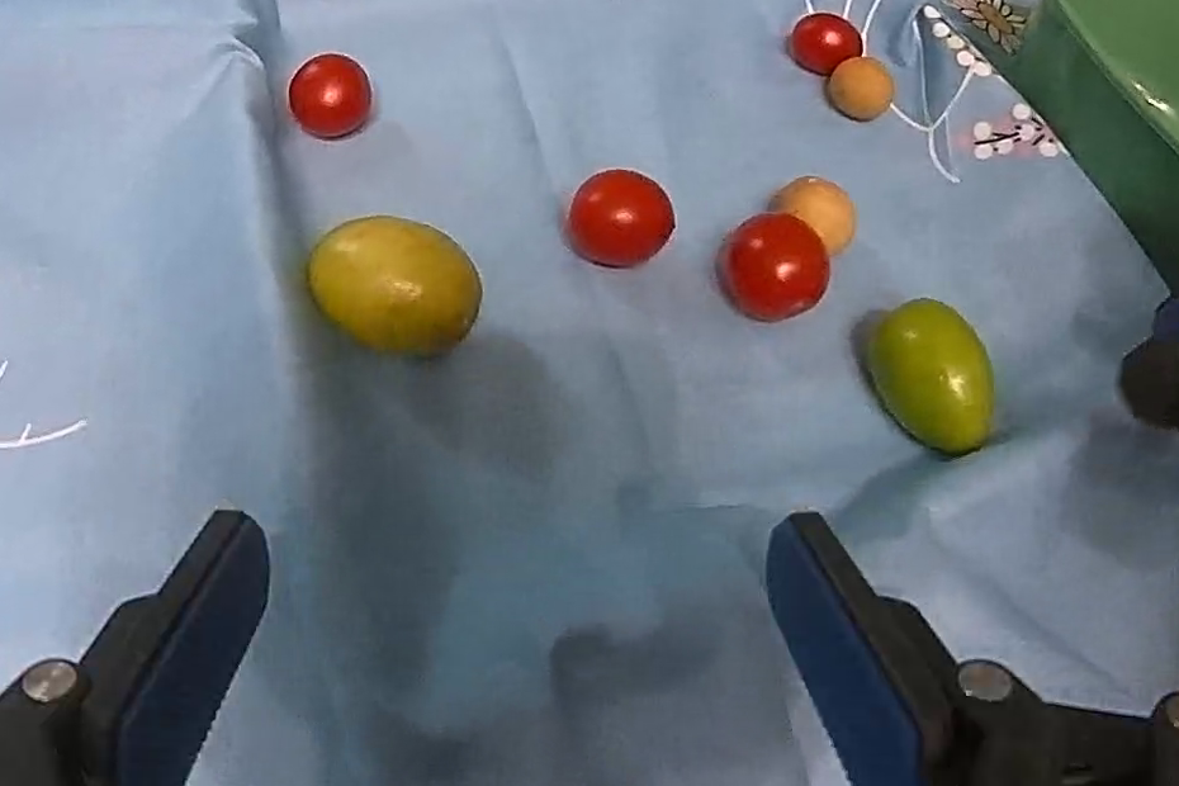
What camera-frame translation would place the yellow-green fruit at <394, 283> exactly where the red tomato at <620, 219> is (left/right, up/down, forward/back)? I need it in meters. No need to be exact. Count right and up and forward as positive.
[0.06, 0.02, 0.03]

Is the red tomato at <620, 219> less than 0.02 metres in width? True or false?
false

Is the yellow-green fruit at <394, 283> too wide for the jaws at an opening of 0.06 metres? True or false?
false

